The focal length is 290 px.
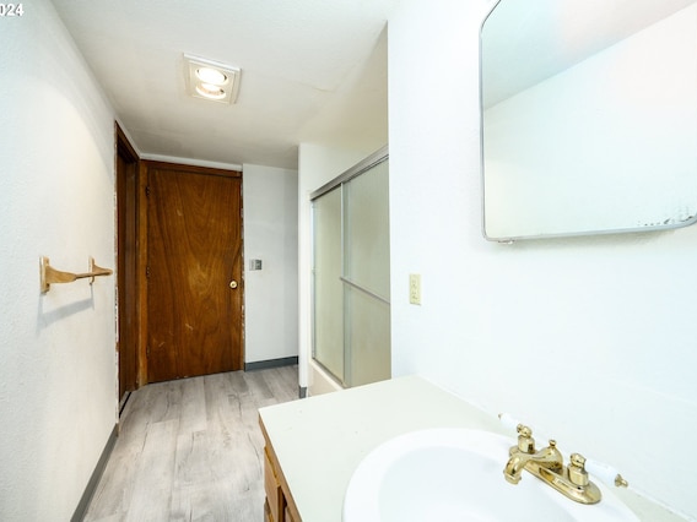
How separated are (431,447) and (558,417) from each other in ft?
0.92

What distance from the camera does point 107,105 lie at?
186cm

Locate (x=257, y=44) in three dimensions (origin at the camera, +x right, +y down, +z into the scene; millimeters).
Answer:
(-418, -1002, 1382)

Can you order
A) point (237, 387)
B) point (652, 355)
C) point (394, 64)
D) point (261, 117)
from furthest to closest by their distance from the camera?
point (237, 387) → point (261, 117) → point (394, 64) → point (652, 355)

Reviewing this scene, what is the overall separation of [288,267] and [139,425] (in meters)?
1.80

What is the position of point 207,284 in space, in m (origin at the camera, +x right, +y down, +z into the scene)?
(-1.40, 0.24, 3.02)

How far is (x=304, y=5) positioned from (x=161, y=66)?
87 cm

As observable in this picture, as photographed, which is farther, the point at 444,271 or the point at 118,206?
the point at 118,206

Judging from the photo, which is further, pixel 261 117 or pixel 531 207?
pixel 261 117

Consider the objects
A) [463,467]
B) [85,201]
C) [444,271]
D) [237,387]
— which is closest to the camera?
[463,467]

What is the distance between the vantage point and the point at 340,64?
60.0 inches

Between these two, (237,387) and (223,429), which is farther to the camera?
(237,387)

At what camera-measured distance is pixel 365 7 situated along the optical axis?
1.17 m

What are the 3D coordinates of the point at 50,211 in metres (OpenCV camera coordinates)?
(-1.12, -0.19, 1.17)

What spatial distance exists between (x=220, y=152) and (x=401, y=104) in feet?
7.15

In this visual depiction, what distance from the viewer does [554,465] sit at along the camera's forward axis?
0.49 meters

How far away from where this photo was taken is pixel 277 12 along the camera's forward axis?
3.94ft

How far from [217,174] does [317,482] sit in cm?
309

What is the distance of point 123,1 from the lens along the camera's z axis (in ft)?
3.80

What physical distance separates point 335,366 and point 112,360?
1.46 metres

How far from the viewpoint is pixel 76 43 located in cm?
139

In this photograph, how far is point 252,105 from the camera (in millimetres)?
1937

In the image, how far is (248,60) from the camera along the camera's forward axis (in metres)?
1.49
